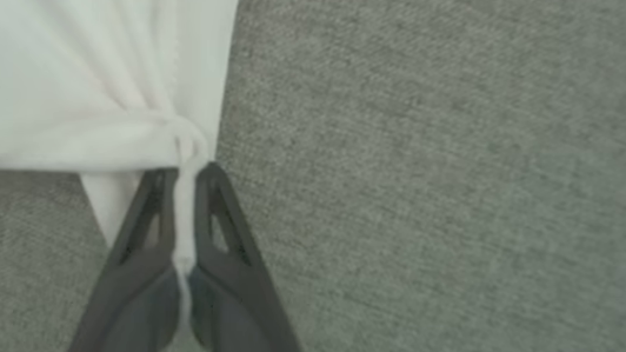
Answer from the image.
point column 592, row 314 distance from viewpoint (m) ... 0.127
camera range to point column 227, row 65 (m) ... 0.114
point column 547, row 293 distance from lens (m) ... 0.125
